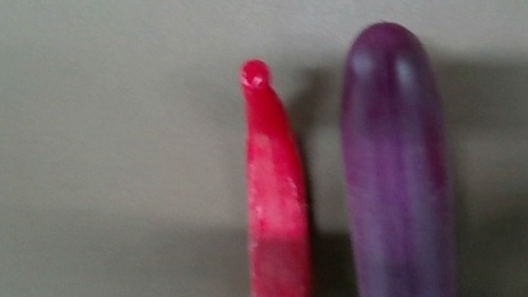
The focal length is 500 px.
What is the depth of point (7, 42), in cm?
23.1
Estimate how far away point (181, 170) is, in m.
0.233
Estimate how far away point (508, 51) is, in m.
0.200
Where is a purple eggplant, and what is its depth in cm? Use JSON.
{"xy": [401, 216], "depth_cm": 18.4}
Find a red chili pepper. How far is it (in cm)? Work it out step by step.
Position in the image: (277, 254)
Edge pixels: (249, 241), (310, 240)
Size in pixels = sqrt((310 - 249)^2 + (241 - 240)^2) = 61 px
Physical size: about 2.7 cm
Distance = focal length * physical size / size in pixels = 500 * 2.7 / 61 = 22.1 cm
